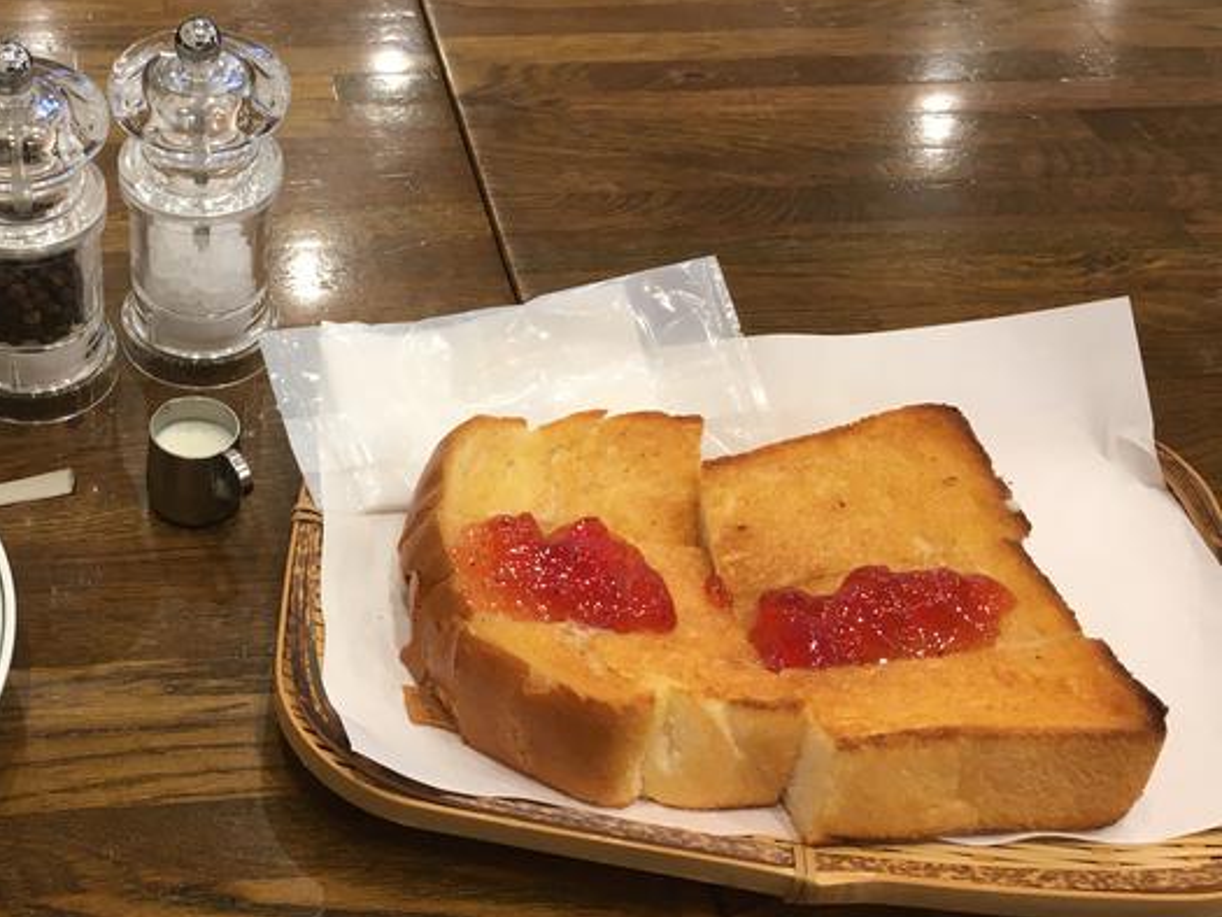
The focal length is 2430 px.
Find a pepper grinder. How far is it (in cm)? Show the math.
Position in the image: (24, 229)
Edges: (5, 43), (43, 420)
Span in pixels = √((43 - 5)² + (420 - 43)²) = 379 px
True span ≈ 9.7 cm
Distance from the camera = focal length × true span / span in pixels = 2430 × 9.7 / 379 = 62.2 cm
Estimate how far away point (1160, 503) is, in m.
0.605
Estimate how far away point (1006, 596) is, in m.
0.573
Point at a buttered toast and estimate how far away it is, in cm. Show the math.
Position in the image: (764, 624)
Edges: (401, 548), (1162, 715)
Span in pixels = √((1162 - 401)² + (715 - 548)²) = 779 px
True span ≈ 18.0 cm
Distance from the camera = focal length × true span / span in pixels = 2430 × 18.0 / 779 = 56.1 cm
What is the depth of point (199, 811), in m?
0.549
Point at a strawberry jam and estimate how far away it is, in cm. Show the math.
Position in the image: (878, 617)
Edges: (750, 634), (1013, 601)
Span in pixels = √((1013 - 750)² + (634 - 601)²) = 265 px
True span ≈ 6.2 cm
Distance from the camera = focal length × true span / span in pixels = 2430 × 6.2 / 265 = 56.9 cm
